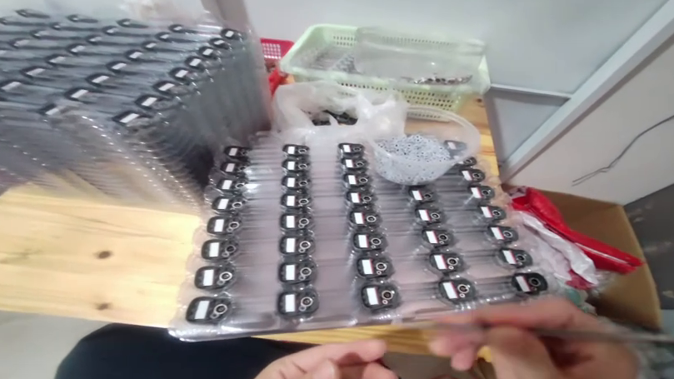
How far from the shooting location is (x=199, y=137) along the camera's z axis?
332 mm

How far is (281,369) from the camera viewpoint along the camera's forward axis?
0.483 feet

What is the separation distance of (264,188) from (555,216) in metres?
0.820

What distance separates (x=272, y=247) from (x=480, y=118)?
0.597 meters

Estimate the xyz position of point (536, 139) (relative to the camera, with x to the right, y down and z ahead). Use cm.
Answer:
(55.9, -18.5, 74.6)

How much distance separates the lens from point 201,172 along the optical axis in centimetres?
33.4

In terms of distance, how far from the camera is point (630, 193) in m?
0.790

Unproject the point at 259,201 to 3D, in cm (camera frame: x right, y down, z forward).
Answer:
(-8.4, 1.8, 29.3)

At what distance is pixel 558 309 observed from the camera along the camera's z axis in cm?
10.9

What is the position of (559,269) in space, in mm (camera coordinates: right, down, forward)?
(641, 302, 676)

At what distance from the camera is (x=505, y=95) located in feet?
2.390

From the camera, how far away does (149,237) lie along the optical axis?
0.357m

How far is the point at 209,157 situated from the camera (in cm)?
34.3

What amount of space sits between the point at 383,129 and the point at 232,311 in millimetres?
370

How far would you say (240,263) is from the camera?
9.40 inches
